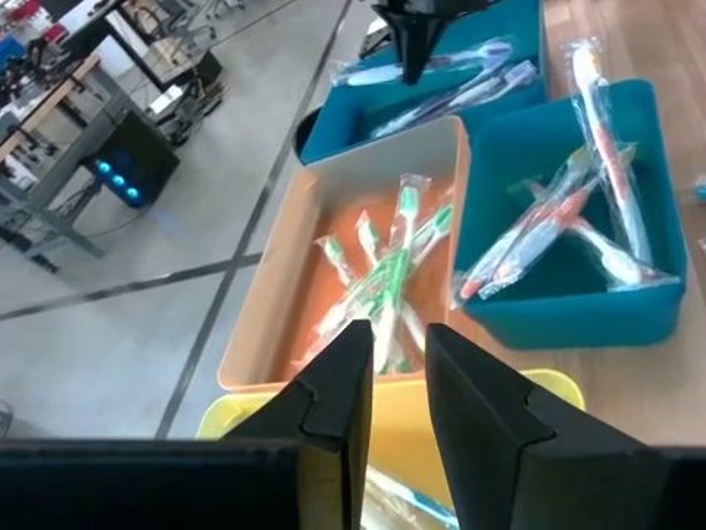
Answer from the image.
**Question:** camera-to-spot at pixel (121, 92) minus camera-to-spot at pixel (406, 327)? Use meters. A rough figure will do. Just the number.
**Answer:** 3.2

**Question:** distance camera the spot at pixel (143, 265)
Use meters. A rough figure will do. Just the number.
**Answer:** 2.8

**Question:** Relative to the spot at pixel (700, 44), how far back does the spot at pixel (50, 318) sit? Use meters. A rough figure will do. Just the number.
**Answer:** 2.6

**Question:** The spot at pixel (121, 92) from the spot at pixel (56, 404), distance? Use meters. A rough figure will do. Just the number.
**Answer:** 2.4

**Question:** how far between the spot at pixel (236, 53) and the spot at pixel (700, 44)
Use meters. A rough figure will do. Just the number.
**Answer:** 5.1

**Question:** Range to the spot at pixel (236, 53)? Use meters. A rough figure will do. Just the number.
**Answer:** 4.9

